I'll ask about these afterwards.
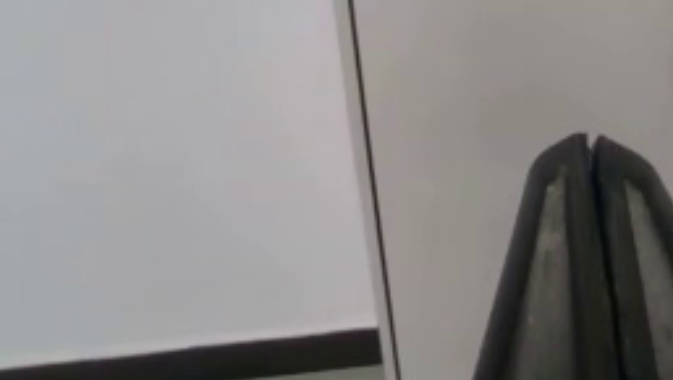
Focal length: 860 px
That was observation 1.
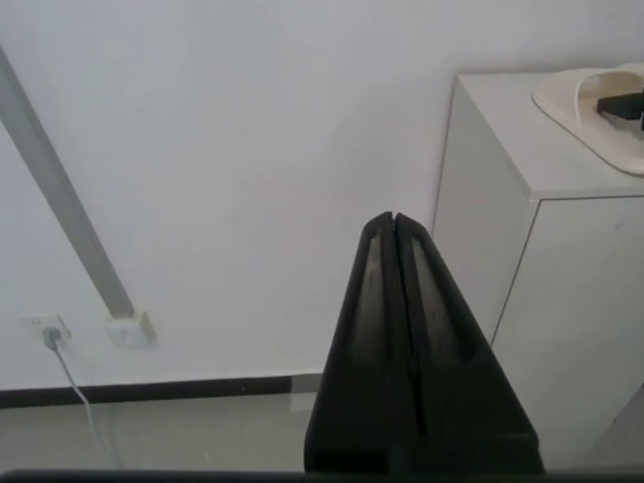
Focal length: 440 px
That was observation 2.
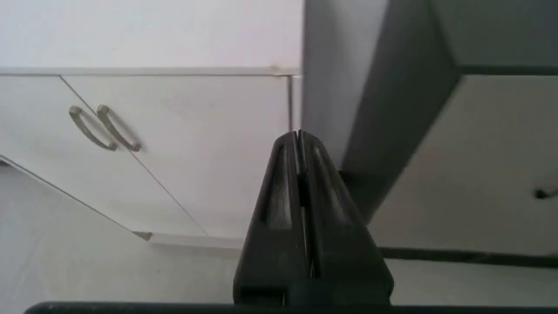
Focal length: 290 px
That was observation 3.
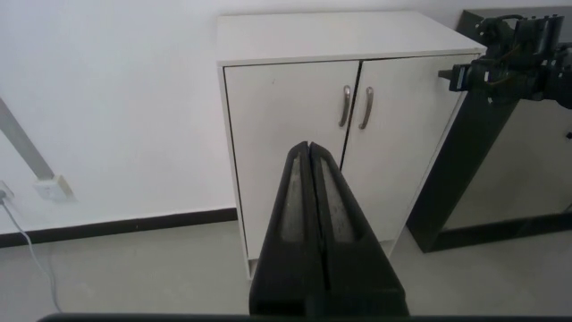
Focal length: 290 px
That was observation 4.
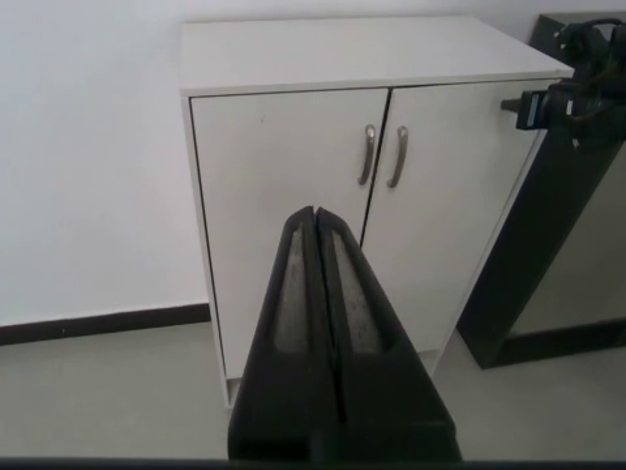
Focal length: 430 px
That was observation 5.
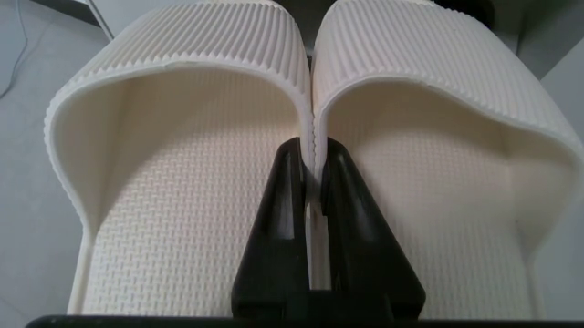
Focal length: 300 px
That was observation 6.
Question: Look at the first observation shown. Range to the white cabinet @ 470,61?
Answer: Approximately 63.0cm

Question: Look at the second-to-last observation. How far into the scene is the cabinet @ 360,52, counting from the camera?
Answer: Approximately 67.6cm

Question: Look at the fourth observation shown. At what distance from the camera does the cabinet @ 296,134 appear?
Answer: Approximately 68.4cm

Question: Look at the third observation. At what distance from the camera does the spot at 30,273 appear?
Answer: Approximately 117.1cm

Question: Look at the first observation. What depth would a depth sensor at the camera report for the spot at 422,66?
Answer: Approximately 63.0cm

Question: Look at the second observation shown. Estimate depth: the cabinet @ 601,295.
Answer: Approximately 48.5cm

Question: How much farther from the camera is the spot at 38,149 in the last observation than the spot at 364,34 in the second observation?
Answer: 29.9cm

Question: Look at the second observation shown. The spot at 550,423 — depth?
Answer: Approximately 71.3cm

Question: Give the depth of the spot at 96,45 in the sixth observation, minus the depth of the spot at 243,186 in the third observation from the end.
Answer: 35.9cm

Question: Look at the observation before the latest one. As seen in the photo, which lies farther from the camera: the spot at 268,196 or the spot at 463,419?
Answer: The spot at 463,419

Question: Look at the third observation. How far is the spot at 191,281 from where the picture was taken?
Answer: Approximately 108.0cm

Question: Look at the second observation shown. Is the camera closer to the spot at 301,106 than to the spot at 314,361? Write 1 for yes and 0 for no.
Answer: 1

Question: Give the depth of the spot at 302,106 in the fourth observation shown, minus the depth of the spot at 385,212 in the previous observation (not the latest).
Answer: -12.8cm

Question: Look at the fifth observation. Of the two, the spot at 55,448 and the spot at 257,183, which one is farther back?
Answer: The spot at 55,448

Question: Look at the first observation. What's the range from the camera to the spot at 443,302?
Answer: Approximately 79.8cm

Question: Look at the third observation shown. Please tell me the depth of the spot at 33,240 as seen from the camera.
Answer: Approximately 125.8cm

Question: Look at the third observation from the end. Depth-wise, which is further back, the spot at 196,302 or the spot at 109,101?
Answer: The spot at 196,302

